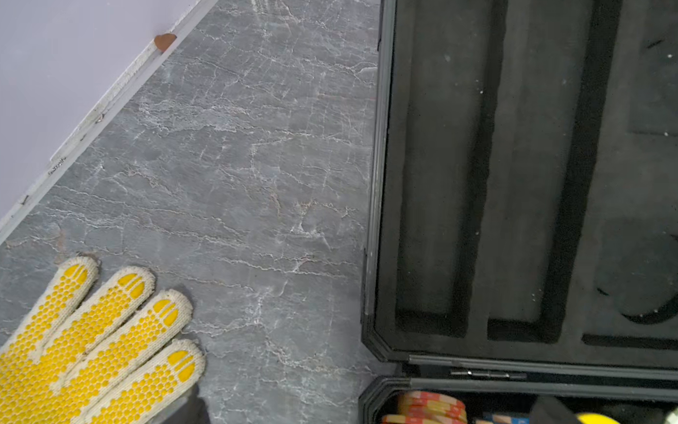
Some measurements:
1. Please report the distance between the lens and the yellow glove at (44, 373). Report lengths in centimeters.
~22.1 cm
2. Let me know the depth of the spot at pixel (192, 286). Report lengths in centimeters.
~24.9 cm
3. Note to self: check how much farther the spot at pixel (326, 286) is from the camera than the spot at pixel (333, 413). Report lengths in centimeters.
~3.7 cm
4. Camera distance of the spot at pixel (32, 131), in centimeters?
~33.4 cm
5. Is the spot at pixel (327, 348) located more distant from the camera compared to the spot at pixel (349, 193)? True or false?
False
